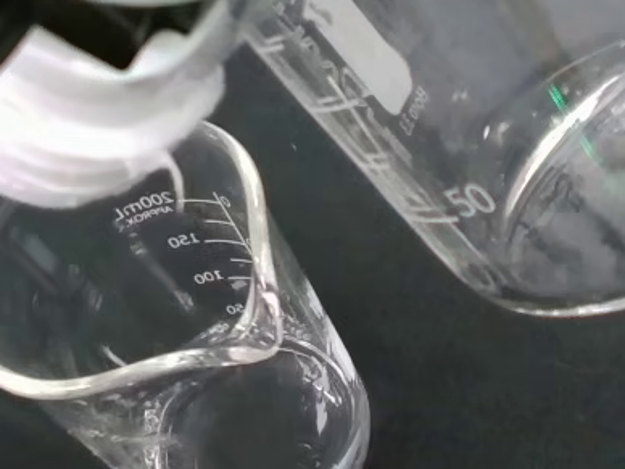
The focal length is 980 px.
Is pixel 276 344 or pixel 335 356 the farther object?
pixel 335 356

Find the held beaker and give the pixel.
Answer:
(529, 87)

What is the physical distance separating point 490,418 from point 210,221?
0.294 feet

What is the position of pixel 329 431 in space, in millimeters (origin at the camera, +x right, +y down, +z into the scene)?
(4, 52, 258)

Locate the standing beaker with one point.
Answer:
[182, 379]

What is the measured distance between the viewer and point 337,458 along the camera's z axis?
256mm

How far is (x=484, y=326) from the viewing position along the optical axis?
27.3cm

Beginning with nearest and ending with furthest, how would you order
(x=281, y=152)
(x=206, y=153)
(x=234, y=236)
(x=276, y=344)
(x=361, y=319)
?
(x=276, y=344), (x=206, y=153), (x=234, y=236), (x=361, y=319), (x=281, y=152)

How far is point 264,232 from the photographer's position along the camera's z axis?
185 mm

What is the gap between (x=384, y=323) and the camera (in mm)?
283

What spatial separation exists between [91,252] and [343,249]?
0.297ft

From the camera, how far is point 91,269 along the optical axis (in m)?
0.241

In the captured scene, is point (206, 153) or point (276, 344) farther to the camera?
point (206, 153)

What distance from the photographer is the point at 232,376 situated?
26.9 cm

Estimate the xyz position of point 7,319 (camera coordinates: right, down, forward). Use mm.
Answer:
(-66, 19, 211)

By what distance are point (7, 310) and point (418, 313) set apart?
0.119 metres

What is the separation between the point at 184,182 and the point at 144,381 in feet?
0.202

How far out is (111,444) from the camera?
0.214 metres

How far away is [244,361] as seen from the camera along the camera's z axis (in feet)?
0.600
